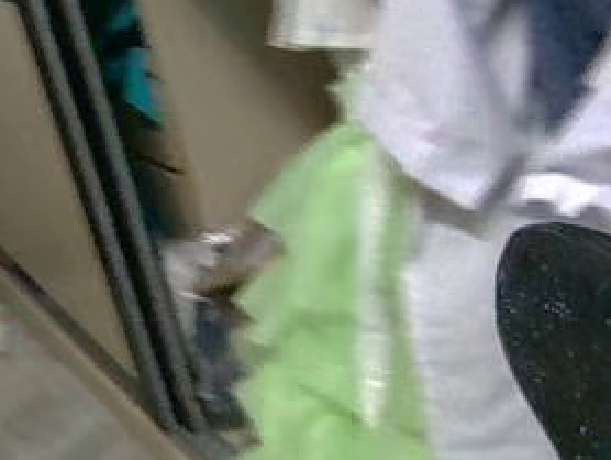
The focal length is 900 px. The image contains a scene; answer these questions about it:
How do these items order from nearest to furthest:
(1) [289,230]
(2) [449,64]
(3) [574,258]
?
(3) [574,258] → (2) [449,64] → (1) [289,230]

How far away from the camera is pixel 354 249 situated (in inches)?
28.81

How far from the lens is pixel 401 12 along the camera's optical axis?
57.0cm

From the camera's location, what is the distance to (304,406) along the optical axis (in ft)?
2.634

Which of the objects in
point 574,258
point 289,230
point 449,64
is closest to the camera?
point 574,258

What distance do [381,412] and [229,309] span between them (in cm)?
37.5

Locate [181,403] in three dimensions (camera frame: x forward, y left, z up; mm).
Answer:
(1219, 171, -237)

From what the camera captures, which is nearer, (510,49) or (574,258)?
(574,258)

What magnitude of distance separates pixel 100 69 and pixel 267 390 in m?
0.428

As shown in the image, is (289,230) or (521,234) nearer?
(521,234)

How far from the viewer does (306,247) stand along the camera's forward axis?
76.5cm

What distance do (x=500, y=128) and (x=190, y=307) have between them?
653 mm

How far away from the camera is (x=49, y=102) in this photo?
3.436ft

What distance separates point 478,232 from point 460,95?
3.55 inches

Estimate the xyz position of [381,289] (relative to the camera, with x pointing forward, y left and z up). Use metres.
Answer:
(0.699, -0.055, -0.045)

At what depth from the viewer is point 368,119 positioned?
24.01 inches

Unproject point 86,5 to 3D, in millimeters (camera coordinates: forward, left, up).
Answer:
(975, 246, 253)

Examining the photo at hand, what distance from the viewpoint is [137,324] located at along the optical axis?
1.171 m

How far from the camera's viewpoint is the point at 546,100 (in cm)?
55.7

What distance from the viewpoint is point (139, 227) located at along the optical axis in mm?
1111

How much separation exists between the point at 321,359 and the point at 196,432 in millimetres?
486

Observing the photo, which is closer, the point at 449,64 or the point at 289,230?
the point at 449,64

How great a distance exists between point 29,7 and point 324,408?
550 mm
